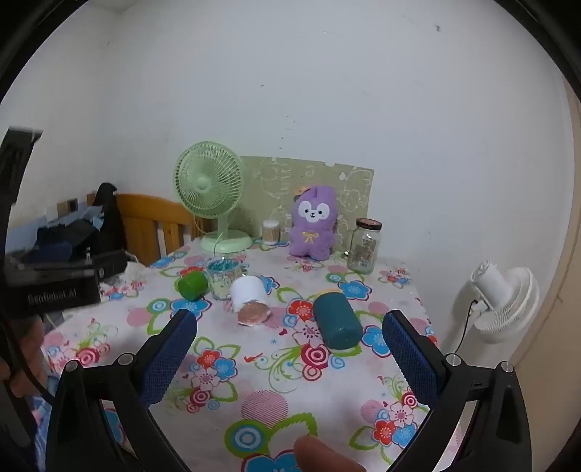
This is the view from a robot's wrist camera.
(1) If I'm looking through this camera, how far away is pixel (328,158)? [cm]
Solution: Close to 65.9 centimeters.
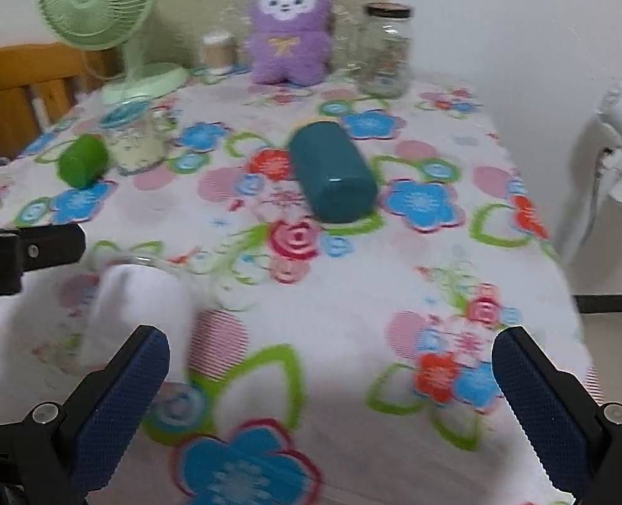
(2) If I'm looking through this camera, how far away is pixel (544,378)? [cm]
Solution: Close to 7.9 centimeters.
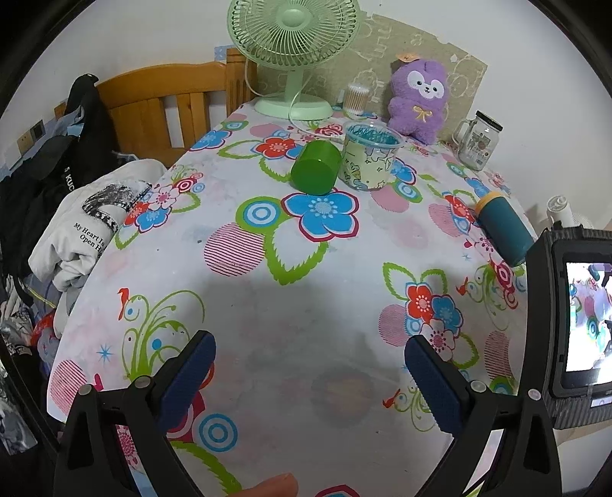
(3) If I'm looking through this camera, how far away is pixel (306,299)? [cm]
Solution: Close to 18.8 centimeters.
